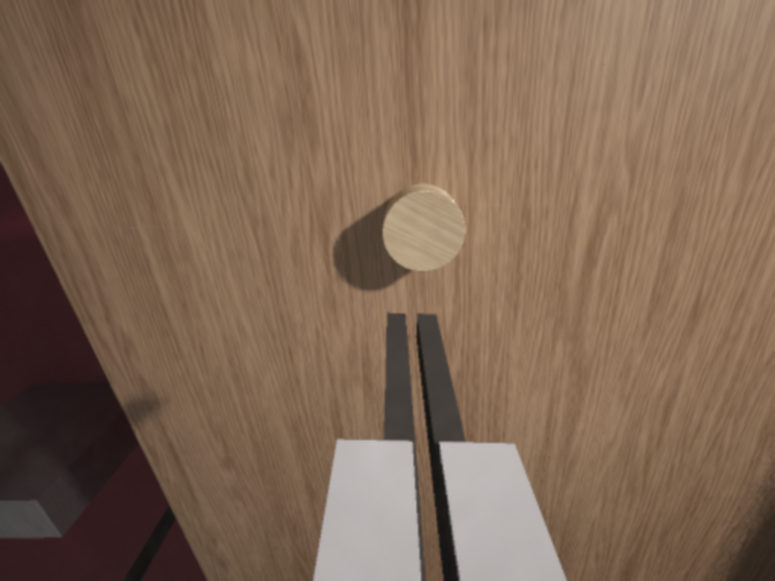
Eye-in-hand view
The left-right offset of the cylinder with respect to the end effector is 1.5 cm to the right.
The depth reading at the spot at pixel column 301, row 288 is 31.8 cm.
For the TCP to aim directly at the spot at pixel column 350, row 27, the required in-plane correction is 3.5 cm to the left and 13.1 cm up.
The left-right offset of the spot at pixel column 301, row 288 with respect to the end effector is 8.6 cm to the left.
